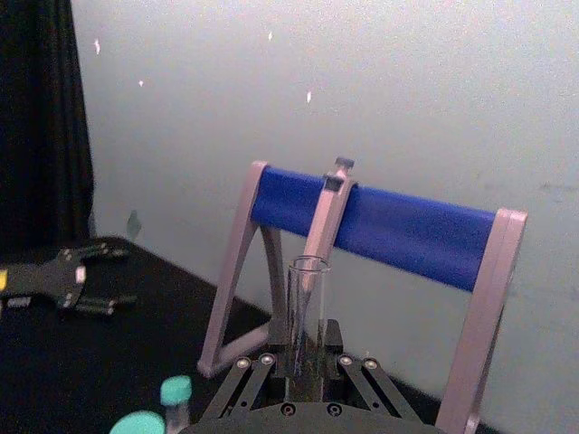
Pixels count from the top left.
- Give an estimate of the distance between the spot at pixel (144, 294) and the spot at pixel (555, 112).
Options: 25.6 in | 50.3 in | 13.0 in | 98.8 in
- 25.6 in
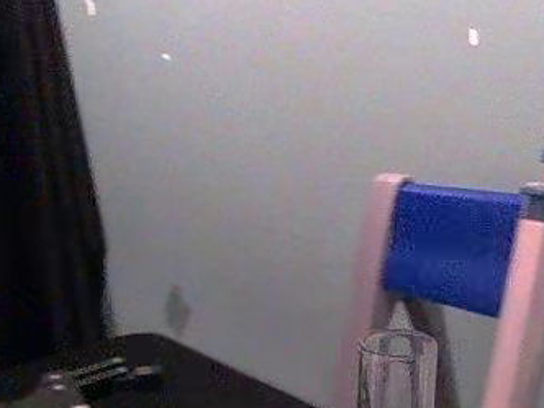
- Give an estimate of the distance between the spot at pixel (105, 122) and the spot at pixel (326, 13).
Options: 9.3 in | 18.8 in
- 18.8 in
